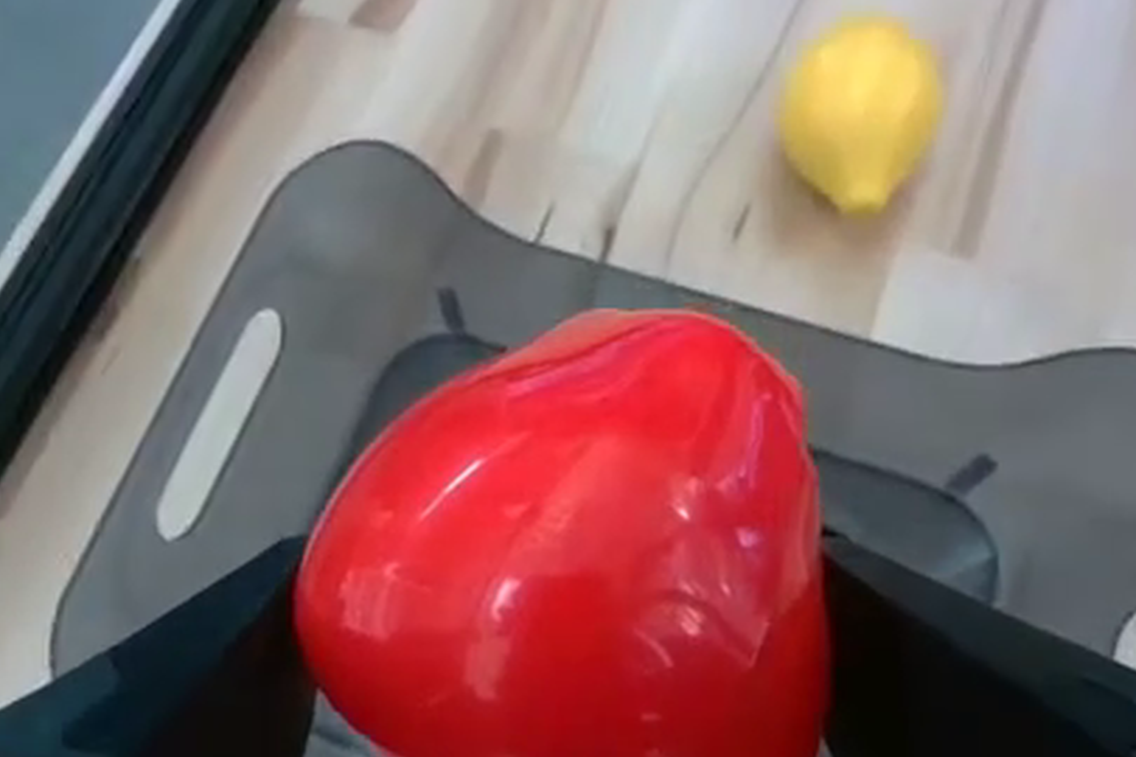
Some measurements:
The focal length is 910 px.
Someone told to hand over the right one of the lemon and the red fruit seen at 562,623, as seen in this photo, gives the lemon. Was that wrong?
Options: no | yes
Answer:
no
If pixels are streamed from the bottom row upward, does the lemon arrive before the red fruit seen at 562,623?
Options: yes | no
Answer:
no
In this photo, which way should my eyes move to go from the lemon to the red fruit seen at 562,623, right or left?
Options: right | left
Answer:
left
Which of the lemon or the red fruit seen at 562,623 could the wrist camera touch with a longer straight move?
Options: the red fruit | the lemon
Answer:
the lemon
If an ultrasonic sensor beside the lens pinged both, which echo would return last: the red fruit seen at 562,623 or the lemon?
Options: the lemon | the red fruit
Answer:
the lemon
